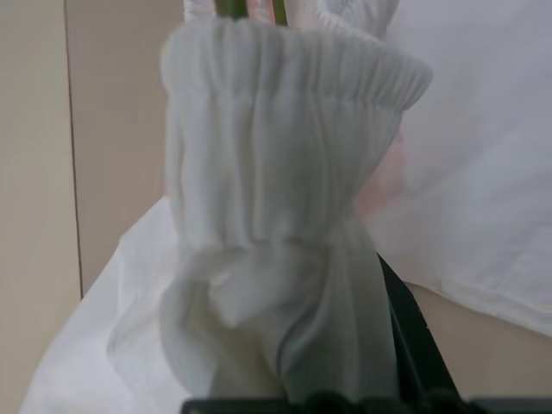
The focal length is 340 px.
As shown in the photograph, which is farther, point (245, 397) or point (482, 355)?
point (482, 355)

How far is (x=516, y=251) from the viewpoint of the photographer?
0.443 feet

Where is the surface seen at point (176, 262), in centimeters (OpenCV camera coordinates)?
(-3.4, 1.9, 12.0)

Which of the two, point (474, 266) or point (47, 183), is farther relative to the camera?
point (47, 183)

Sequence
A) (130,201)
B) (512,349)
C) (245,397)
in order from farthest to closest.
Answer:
(130,201)
(512,349)
(245,397)

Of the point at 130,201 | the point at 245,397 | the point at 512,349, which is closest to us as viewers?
the point at 245,397

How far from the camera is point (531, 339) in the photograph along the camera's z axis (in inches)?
5.15

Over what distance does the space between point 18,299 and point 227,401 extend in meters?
0.274

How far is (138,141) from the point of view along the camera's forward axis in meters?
0.237

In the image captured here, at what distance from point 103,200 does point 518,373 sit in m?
0.256

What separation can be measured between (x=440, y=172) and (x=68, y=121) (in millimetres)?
279

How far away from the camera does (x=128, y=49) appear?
262mm

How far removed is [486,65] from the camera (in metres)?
0.156

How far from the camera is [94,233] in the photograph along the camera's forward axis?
0.240 m

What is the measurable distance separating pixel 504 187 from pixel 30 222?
323mm

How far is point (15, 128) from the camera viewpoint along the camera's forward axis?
0.304m

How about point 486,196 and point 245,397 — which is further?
point 486,196

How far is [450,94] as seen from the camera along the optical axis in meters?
0.159

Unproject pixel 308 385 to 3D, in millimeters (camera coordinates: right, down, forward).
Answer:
(11, 57, 109)

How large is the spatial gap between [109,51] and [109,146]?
8.6cm

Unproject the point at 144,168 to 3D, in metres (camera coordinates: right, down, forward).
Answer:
(-0.088, -0.027, 0.229)

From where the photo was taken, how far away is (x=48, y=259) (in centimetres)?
25.5

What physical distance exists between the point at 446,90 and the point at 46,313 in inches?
11.70
